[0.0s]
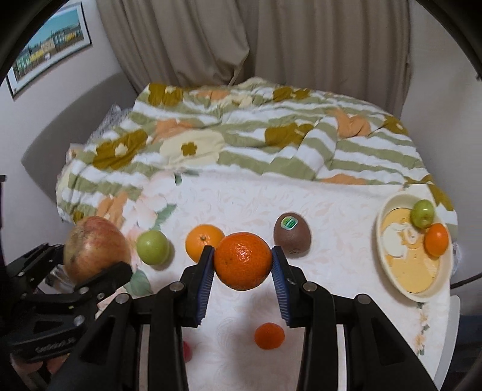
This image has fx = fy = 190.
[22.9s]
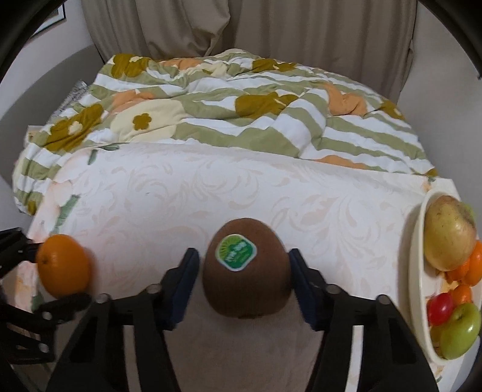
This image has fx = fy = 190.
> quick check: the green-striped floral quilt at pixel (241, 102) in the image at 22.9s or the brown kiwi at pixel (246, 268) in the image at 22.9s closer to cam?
The brown kiwi is in front.
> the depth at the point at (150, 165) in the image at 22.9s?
Close to 180 millimetres.
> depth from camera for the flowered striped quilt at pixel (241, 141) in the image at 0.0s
The depth is 686 millimetres.
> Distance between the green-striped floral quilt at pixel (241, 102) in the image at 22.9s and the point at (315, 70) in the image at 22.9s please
It comes to 605 millimetres.
